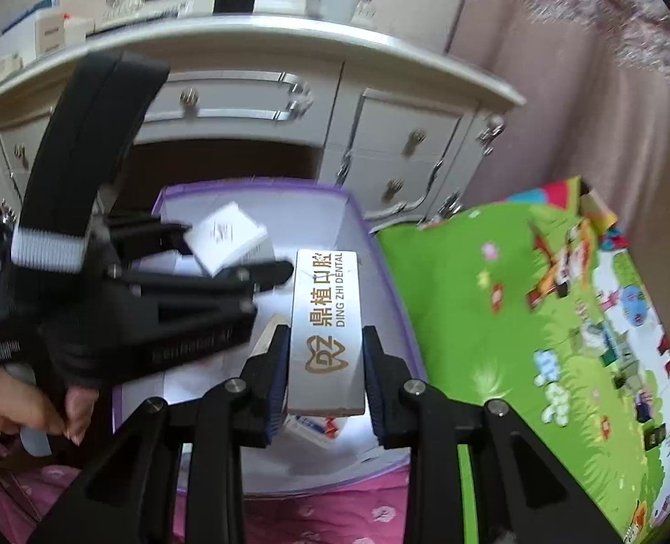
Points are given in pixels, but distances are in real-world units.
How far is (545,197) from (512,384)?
244 millimetres

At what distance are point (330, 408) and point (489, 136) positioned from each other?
0.567 m

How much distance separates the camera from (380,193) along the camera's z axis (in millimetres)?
521

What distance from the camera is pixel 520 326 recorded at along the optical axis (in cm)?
25.6

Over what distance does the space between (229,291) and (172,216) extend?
0.851 ft

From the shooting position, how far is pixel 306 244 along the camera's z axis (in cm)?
40.2

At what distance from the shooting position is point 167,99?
31.3 centimetres

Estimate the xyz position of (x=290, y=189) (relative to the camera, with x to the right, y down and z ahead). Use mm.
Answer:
(-56, -103, 338)

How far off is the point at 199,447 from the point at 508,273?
30.1cm

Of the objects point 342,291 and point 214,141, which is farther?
point 214,141

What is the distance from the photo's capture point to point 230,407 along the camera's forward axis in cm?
7.0

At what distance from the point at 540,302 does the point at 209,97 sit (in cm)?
54.5

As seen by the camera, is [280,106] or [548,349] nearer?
[548,349]

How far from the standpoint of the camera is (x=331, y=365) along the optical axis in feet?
0.346

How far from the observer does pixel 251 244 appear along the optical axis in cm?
14.4

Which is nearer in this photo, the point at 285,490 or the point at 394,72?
the point at 285,490

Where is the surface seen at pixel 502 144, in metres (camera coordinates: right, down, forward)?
(0.438, -0.324, 0.582)

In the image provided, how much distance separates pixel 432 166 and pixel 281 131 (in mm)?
296

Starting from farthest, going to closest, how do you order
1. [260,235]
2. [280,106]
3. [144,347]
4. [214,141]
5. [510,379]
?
[214,141] → [280,106] → [510,379] → [260,235] → [144,347]

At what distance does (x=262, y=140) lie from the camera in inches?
17.99

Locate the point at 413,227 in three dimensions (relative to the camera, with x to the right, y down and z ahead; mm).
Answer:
(91, -51, 315)

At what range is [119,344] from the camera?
0.064 meters

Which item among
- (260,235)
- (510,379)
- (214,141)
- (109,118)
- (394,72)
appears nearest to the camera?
(109,118)
